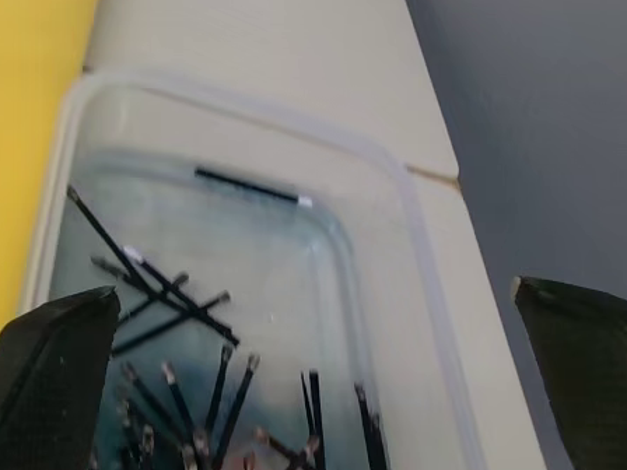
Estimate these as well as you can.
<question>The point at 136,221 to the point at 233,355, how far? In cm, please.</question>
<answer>6.2 centimetres</answer>
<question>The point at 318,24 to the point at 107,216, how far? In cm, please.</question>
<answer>24.9 centimetres</answer>
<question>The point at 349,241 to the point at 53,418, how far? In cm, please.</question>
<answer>19.5 centimetres</answer>
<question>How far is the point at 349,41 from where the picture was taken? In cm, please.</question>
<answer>39.6 centimetres</answer>
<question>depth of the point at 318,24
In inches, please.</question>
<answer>15.1 inches</answer>
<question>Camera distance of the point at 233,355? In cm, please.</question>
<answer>19.8 centimetres</answer>
